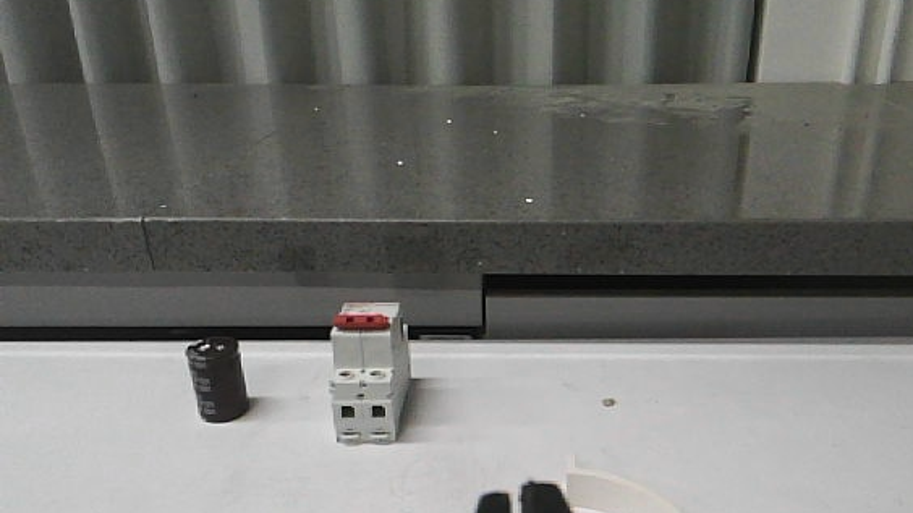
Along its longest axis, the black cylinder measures 5.3 centimeters.
